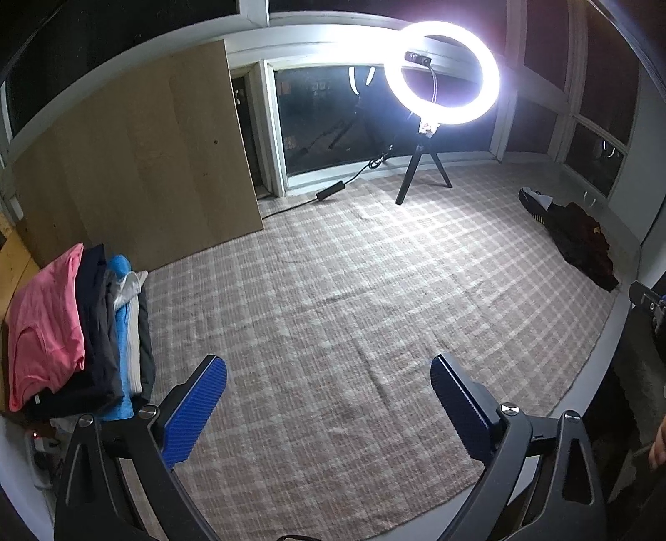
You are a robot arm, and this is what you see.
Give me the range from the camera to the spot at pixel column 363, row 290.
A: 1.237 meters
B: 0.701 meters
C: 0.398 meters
C
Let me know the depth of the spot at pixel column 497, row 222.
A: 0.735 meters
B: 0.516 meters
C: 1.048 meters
B
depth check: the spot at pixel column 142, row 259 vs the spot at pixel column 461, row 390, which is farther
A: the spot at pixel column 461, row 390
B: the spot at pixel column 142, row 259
B
